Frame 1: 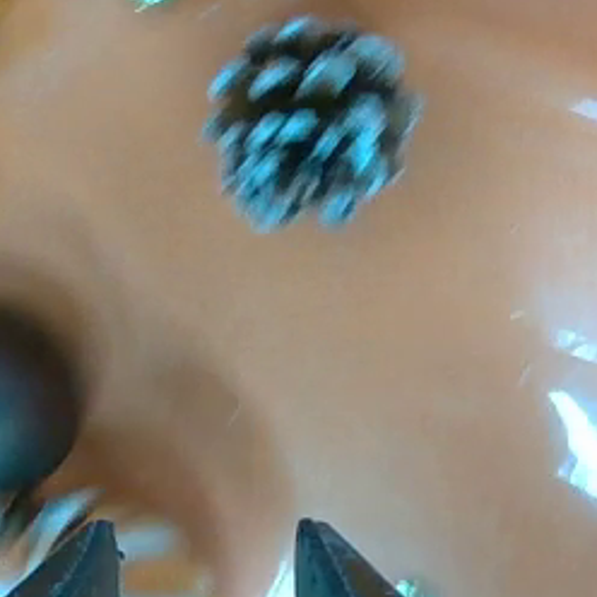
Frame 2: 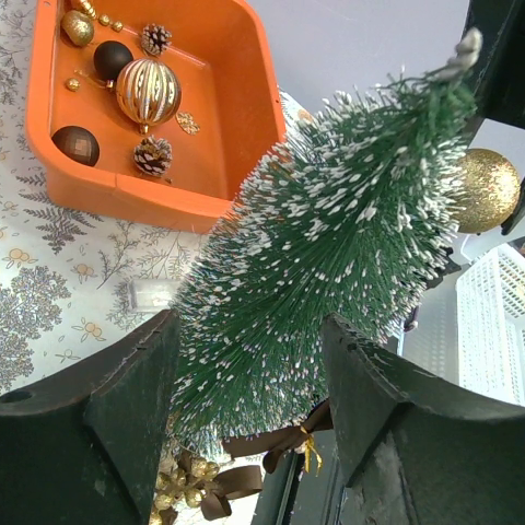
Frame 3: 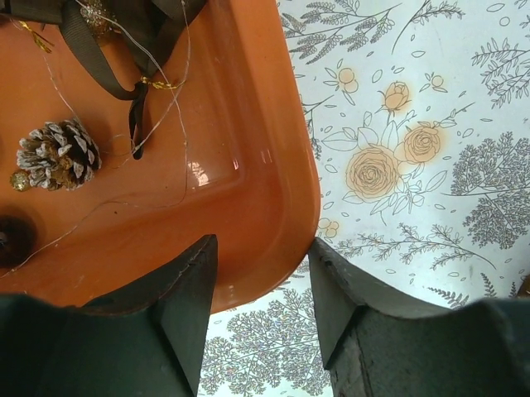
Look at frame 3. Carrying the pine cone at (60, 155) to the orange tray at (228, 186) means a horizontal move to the right in the frame.
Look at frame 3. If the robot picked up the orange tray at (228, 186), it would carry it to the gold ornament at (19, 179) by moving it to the left in the frame.
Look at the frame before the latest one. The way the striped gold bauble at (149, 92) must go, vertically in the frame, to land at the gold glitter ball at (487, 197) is down.
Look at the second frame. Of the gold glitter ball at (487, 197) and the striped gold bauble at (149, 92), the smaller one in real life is the gold glitter ball.
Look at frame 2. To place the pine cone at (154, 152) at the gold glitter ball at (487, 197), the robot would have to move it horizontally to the right in the image.
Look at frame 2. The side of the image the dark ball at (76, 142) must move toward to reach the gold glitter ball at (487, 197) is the right.
